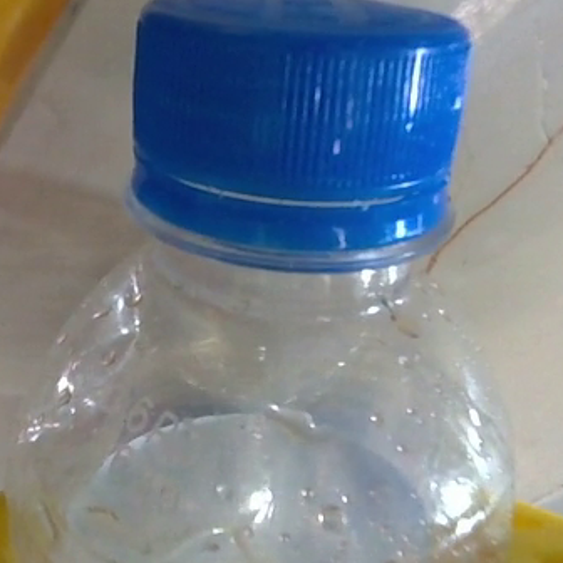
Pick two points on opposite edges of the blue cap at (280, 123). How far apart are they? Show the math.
Physical size ≈ 3.3 cm
Edge pixels: (135, 113), (456, 136)
Size in pixels = √((456 − 135)² + (136 − 113)²) = 322 px
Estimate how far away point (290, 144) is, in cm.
6.1
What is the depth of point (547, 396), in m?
0.117
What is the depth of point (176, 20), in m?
0.061
